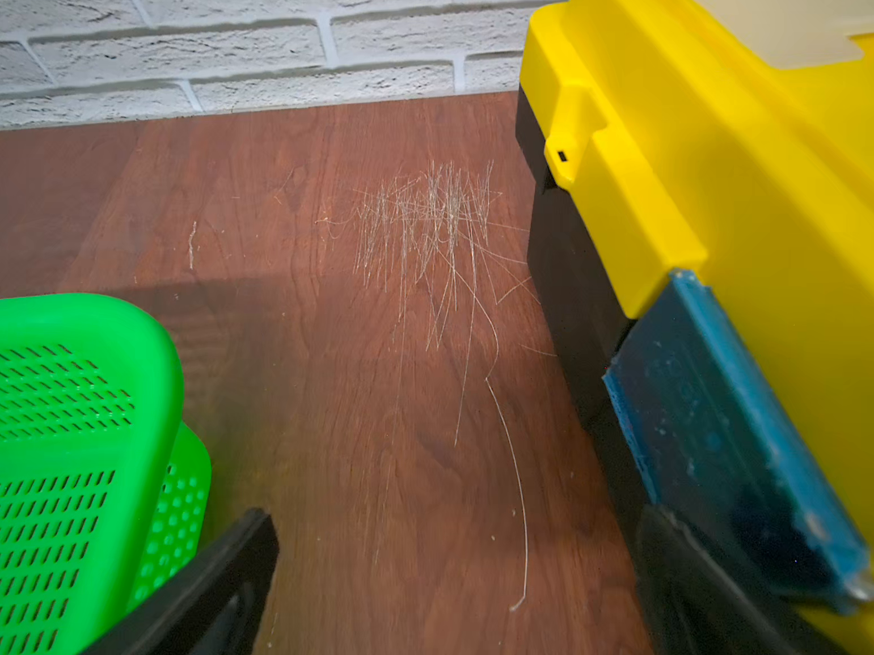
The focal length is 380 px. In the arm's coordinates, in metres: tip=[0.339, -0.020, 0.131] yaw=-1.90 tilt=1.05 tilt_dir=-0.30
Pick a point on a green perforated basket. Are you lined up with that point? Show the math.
Green perforated basket: pixel (52, 320)
Where the gripper would land, going straight down: (477, 558)
Offset right in the image ≈ -0.181 m
Offset up in the image ≈ 0.077 m
Image right, in the arm's axes = (cos(yaw), sin(yaw)) = (cos(-1.90), sin(-1.90)) = (-0.323, -0.946)
Image up, in the arm's axes = (-sin(yaw), cos(yaw)) = (0.946, -0.323)
Move = offset right · image right + offset up · image up = -0.181 · (-0.323, -0.946) + 0.077 · (0.946, -0.323) = (0.131, 0.146) m
Goal = tip + move = (0.339, -0.020) + (0.131, 0.146) = (0.470, 0.126) m
Distance to move = √(0.131² + 0.146²) = 0.196 m
Lined up (within 0.02 m)? 0.196 ≥ 0.02, so no
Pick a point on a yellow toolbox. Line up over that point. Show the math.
Yellow toolbox: pixel (818, 213)
Where the gripper would land, going straight down: (477, 558)
Offset right in the image ≈ 0.071 m
Offset up in the image ≈ 0.045 m
Image right, in the arm's axes = (cos(yaw), sin(yaw)) = (cos(-1.90), sin(-1.90)) = (-0.323, -0.946)
Image up, in the arm's axes = (-sin(yaw), cos(yaw)) = (0.946, -0.323)
Move = offset right · image right + offset up · image up = 0.071 · (-0.323, -0.946) + 0.045 · (0.946, -0.323) = (0.020, -0.082) m
Goal = tip + move = (0.339, -0.020) + (0.020, -0.082) = (0.359, -0.102) m
Distance to move = √(0.020² + (-0.082)²) = 0.084 m
Lined up before the move (within 0.02 m)? 0.084 ≥ 0.02, so no
